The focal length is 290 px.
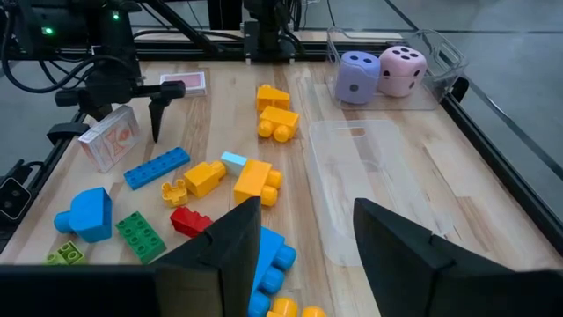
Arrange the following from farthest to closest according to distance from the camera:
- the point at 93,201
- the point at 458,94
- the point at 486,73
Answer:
1. the point at 486,73
2. the point at 458,94
3. the point at 93,201

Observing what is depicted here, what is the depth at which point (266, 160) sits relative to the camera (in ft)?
1.58

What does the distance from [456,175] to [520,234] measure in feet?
0.39

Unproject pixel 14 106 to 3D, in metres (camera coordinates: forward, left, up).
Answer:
(1.911, 1.793, 0.363)

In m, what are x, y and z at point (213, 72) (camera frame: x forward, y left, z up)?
(0.666, 0.158, 0.204)

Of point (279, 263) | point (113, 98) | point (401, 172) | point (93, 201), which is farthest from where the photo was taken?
point (401, 172)

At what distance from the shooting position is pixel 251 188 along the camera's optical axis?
1.313 feet

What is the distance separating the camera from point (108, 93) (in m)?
0.40

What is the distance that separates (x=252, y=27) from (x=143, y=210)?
57.8 cm

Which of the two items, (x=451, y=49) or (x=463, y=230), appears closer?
(x=463, y=230)

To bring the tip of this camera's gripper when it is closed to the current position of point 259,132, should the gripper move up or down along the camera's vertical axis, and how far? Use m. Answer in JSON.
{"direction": "up", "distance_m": 0.068}

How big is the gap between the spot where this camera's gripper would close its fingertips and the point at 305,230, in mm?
297

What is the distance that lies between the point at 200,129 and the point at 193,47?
299mm

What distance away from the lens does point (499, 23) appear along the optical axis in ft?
11.46

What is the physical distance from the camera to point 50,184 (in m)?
0.42

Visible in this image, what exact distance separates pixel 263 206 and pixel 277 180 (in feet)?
0.14

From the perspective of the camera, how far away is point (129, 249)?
1.183ft

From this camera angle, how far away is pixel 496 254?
0.39m

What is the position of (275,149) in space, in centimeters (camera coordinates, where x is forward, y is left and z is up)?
(50.2, 1.0, 1.9)

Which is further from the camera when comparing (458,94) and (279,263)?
(458,94)

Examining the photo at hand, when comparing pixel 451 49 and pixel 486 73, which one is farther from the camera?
pixel 486 73

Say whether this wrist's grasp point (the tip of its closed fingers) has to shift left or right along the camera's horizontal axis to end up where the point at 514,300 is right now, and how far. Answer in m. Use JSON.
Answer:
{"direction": "right", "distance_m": 0.023}

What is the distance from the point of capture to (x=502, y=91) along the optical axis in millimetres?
2403

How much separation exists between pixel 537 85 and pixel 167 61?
10.213ft

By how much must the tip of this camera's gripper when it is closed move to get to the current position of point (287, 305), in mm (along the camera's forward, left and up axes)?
(195, 4, -136)

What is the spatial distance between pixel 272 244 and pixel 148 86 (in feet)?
1.00

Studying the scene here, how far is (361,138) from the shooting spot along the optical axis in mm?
536
